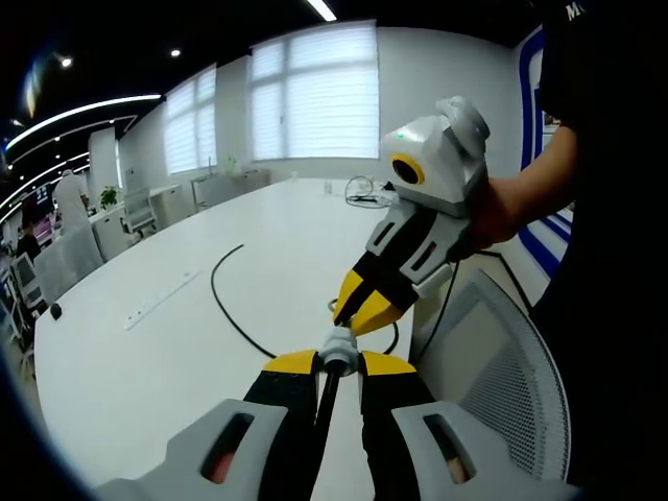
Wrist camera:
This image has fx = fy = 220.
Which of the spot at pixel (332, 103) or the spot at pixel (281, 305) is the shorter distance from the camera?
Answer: The spot at pixel (281, 305).
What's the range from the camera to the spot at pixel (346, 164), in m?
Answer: About 2.36 meters.
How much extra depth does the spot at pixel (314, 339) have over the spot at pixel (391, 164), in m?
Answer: About 0.22 meters.
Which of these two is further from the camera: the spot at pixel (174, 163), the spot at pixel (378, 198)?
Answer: The spot at pixel (174, 163).
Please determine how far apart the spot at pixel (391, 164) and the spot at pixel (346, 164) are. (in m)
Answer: About 2.40 meters.
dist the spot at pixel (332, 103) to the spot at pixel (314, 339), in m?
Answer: About 2.53 meters.
